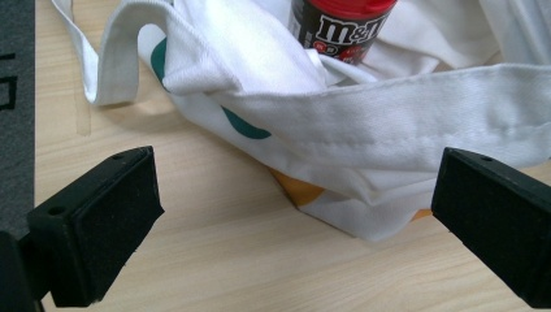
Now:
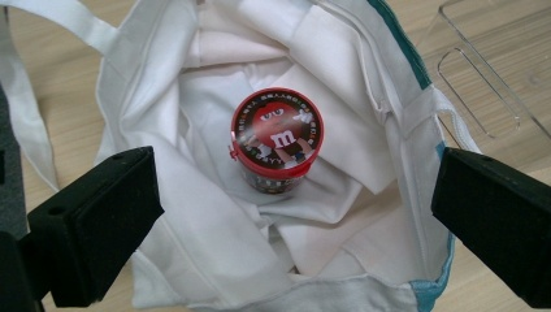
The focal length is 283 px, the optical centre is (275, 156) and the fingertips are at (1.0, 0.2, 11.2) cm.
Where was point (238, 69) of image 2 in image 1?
out of view
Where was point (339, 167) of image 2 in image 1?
[408, 47]
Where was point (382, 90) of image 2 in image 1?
out of view
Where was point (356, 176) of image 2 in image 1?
[432, 52]
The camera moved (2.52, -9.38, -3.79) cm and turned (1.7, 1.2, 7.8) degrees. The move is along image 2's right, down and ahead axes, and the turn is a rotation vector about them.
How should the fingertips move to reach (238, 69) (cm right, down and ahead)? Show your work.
Match in image 1: out of view, so can't triangulate
Depth by eye ≈ 29.1 cm
Right of the camera = (x - centre x) * depth / focal length = (238 - 275) * 29.1 / 283 = -3.8 cm
Down from the camera = (y - centre y) * depth / focal length = (69 - 156) * 29.1 / 283 = -8.9 cm
Offset = (right, down, depth) - fingertips = (-3.8, -8.9, 29.1) - (1.0, 0.2, 11.2) = (-4.8, -9.1, 17.9) cm
Between the fingers? no
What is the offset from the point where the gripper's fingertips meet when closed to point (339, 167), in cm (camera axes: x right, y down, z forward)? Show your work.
Match in image 1: (408, 47)
Lens distortion: small
Without the rotation = (408, 47) rotated by (-1.7, -1.2, -7.8) degrees = (384, 41)
Shift in y = 41 - 167 = -126 px
Pixels from centre = 41 - 156 = -115 px
Depth = (focal length * move down - pixels from centre * move ahead) / shift = (283 * (-9.38) - (-115) * (-3.79)) / (-126) = (-2654.54 - 435.85) / (-126) = -3090.39 / (-126) = 24.5 cm
Right of the camera = (x - centre x) * depth / focal length = (339 - 275) * 24.5 / 283 = 5.5 cm
Down from the camera = (y - centre y) * depth / focal length = (167 - 156) * 24.5 / 283 = 1.0 cm
Offset = (right, down, depth) - fingertips = (5.5, 1.0, 24.5) - (1.0, 0.2, 11.2) = (4.5, 0.8, 13.3) cm
Between the fingers? no
